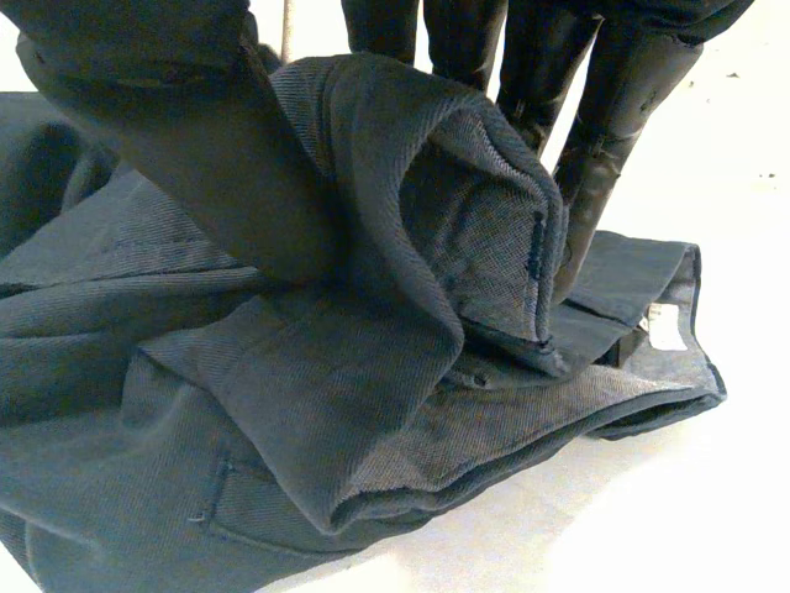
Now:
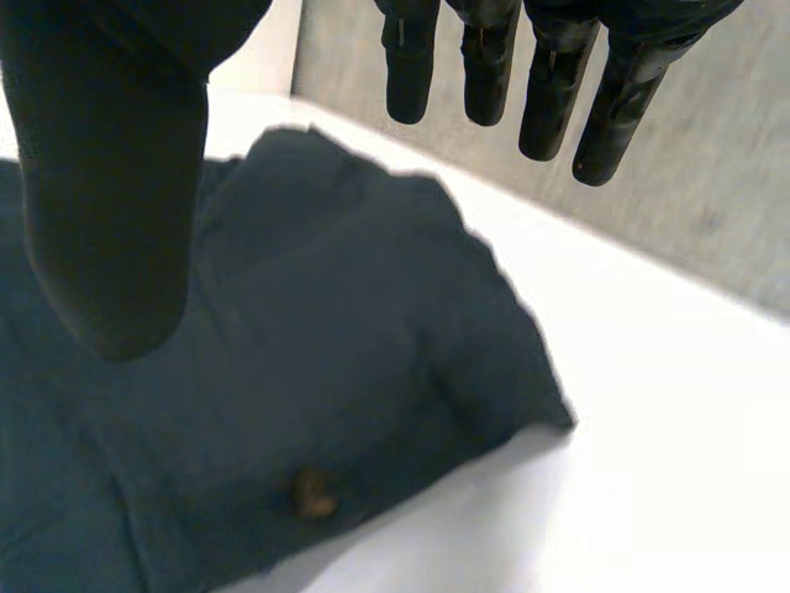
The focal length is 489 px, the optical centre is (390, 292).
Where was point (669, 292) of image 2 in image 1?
[738, 260]
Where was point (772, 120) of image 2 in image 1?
out of view
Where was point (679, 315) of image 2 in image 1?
[761, 284]
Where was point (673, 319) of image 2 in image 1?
[756, 289]
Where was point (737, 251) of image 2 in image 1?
out of view
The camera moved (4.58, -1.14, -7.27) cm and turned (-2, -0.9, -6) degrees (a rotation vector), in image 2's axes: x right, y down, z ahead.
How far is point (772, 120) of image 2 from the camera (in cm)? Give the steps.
Same point in image 1: out of view, so can't triangulate
Estimated depth: about 53.5 cm
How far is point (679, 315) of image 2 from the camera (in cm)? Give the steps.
Same point in image 1: (761, 284)
Lens distortion: small
With the camera's turn undone = (761, 284) rotated by (2, 0.9, 6) degrees = (773, 306)
Disparity in x = 773 - 679 = 94 px
Pixels from centre = 773 - 390 = 383 px
Depth = (focal length * move right - pixels from centre * move ahead) / disparity = (489 * 4.58 - 383 * (-7.27)) / 94 = (2239.62 - (-2784.41)) / 94 = 5024.03 / 94 = 53.4 cm
